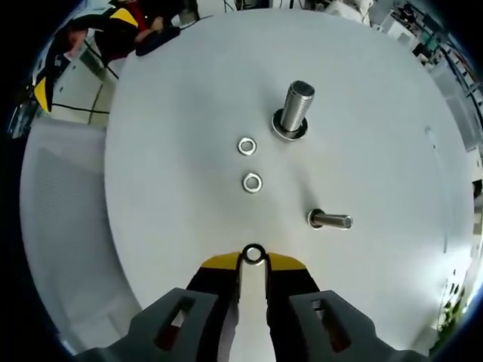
How much jaw opening does the small washer seen at x=252, y=190 require? -> 19 millimetres
